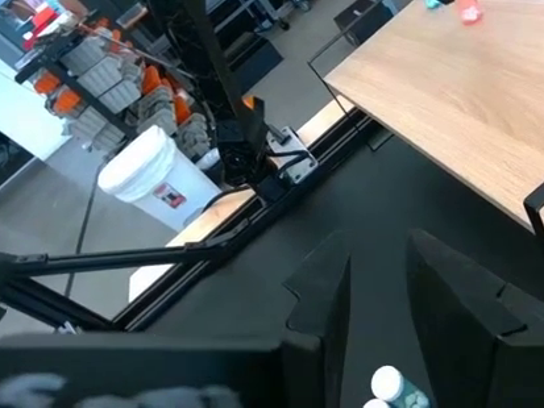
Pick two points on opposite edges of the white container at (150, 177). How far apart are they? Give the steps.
Actual size ≈ 39.0 cm
Opposite edges: (136, 206), (185, 156)
Size in the image = √((185 - 136)² + (206 - 156)²) = 70 px
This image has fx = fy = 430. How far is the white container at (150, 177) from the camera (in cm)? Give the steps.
Depth = focal length · actual size / size in the image = 430 · 39.0 / 70 = 239.6 cm
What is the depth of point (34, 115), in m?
4.63
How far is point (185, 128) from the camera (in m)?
2.96
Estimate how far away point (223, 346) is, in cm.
3.4
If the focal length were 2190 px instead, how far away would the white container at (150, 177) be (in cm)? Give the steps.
Depth = focal length · actual size / size in the image = 2190 · 39.0 / 70 = 1220.1 cm
